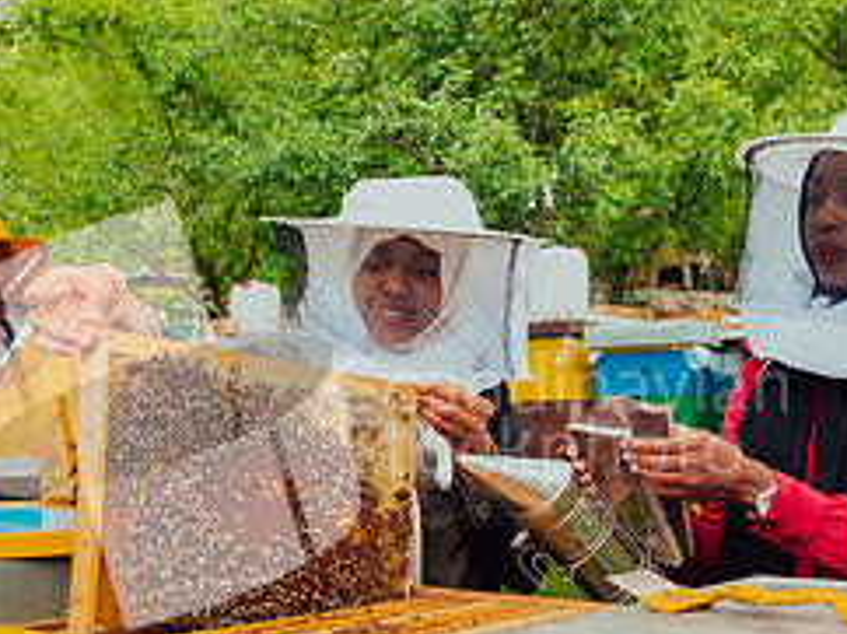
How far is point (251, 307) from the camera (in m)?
4.285
